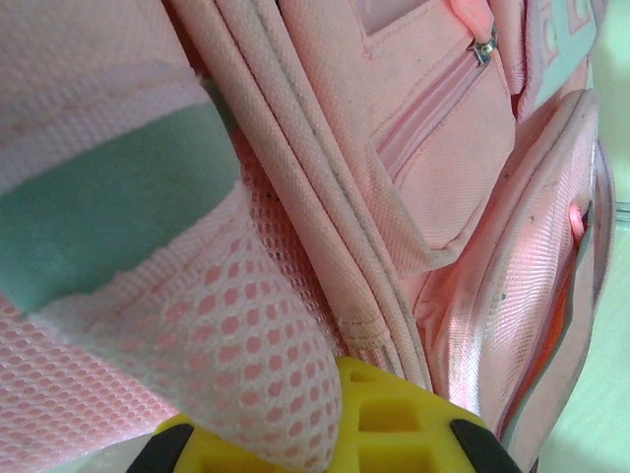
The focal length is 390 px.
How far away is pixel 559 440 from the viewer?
2.047ft

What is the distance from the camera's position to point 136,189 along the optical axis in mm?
51

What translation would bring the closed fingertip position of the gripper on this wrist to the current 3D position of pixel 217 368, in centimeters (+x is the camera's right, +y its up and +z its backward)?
(-1.5, 1.7, 4.1)

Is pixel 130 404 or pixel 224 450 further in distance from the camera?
pixel 130 404

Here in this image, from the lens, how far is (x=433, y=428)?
0.201ft

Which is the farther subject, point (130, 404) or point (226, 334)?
point (130, 404)

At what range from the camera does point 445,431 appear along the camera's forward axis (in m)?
0.06

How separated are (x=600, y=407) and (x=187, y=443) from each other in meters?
0.78

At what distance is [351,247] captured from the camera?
0.09 m

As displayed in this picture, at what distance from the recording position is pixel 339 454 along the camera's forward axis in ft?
0.18

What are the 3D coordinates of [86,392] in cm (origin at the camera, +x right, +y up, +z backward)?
(-4.9, -3.4, -8.2)

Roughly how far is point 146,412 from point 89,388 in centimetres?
1.5

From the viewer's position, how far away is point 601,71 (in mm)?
504

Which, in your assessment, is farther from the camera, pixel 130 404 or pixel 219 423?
pixel 130 404

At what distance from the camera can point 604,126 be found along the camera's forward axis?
573mm

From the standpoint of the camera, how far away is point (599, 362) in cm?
64.6

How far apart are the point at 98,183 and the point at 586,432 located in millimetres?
794

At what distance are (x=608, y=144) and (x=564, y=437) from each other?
474 mm

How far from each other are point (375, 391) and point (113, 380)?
56 millimetres

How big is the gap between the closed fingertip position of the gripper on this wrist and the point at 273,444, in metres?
0.04

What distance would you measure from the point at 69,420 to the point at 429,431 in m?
0.07

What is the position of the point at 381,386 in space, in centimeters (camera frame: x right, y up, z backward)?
(1.3, -2.9, -7.4)

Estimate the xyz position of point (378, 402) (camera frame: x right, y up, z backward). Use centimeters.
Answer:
(1.2, -3.0, -7.1)
